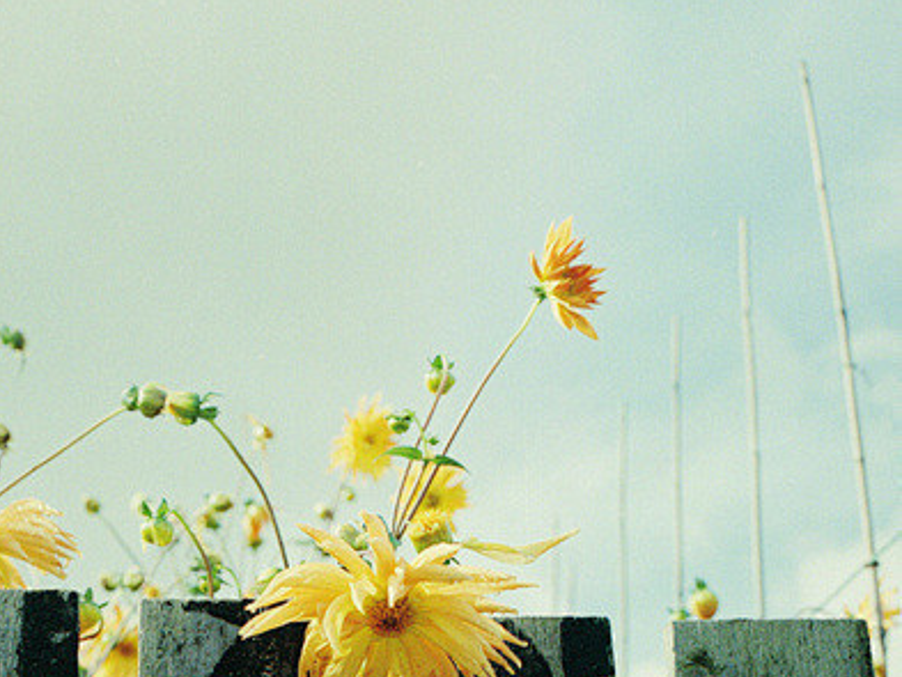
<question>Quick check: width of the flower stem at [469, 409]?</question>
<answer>3 millimetres</answer>
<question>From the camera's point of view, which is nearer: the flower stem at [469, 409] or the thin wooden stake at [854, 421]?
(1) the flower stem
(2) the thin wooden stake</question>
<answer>(1) the flower stem</answer>
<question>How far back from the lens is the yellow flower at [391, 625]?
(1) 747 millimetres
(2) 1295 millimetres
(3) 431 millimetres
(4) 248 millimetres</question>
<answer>(1) 747 millimetres</answer>
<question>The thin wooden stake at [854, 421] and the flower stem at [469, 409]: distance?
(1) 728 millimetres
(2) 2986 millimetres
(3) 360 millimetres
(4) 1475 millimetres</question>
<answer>(1) 728 millimetres</answer>
